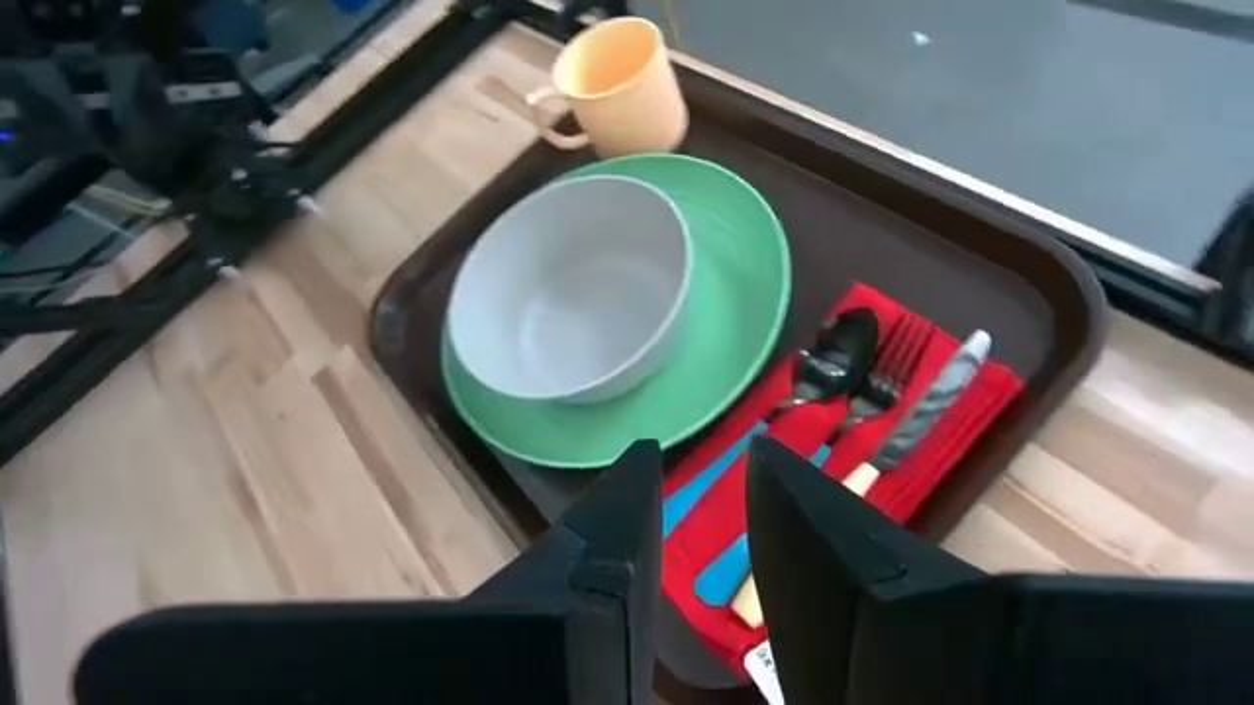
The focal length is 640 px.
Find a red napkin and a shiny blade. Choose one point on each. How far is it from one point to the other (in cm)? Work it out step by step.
Red napkin: at (712, 527), depth ≈ 36.9 cm
Shiny blade: at (961, 371), depth ≈ 36.2 cm
Difference across the image ≈ 16.9 cm
Depth difference = 36.9 − 36.2 = 0.7 cm
Straight-line distance = √(difference across the image² + depth difference²) = √(16.9² + 0.7²) = 16.9 cm
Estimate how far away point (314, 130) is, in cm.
71.7
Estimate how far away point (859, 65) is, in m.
1.636
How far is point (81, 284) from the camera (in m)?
0.735
